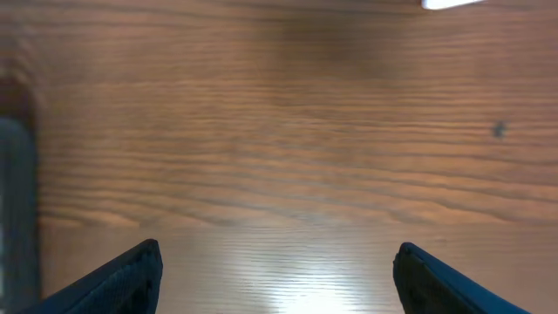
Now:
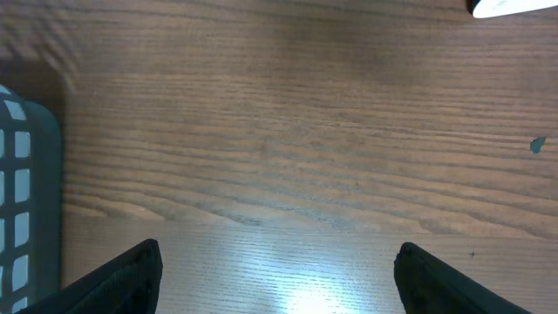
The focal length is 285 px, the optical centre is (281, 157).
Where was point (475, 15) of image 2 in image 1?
[428, 7]
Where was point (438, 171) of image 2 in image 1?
[404, 161]
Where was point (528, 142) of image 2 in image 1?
[490, 128]
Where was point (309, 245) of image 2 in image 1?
[282, 242]
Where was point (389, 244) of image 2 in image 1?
[362, 237]
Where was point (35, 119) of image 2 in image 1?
[6, 134]
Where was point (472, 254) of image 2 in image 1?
[444, 241]
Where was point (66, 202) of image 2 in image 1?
[41, 215]
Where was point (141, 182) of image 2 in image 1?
[115, 190]
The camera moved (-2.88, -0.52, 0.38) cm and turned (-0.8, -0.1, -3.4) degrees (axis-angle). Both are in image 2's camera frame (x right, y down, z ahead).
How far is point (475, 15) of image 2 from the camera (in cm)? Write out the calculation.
In image 1: (428, 7)
Lens distortion: small
Corrected for the turn = (428, 7) rotated by (0.8, 0.1, 3.4) degrees = (439, 11)
Disparity in x = 439 − 475 = -36 px
Pixels from centre = 439 − 281 = 158 px
Depth = (focal length × move right − pixels from centre × move ahead) ÷ disparity = (285 × (-2.88) − 158 × 0.38) ÷ (-36) = (-820.8 − 60.04) ÷ (-36) = -880.84 ÷ (-36) = 24.5 cm
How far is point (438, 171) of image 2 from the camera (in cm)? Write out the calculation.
In image 1: (404, 161)
Lens distortion: small
Corrected for the turn = (404, 161) rotated by (0.8, 0.1, 3.4) degrees = (404, 164)
Disparity in x = 404 − 438 = -34 px
Pixels from centre = 404 − 281 = 123 px
Depth = (focal length × move right − pixels from centre × move ahead) ÷ disparity = (285 × (-2.88) − 123 × 0.38) ÷ (-34) = (-820.8 − 46.74) ÷ (-34) = -867.54 ÷ (-34) = 25.5 cm
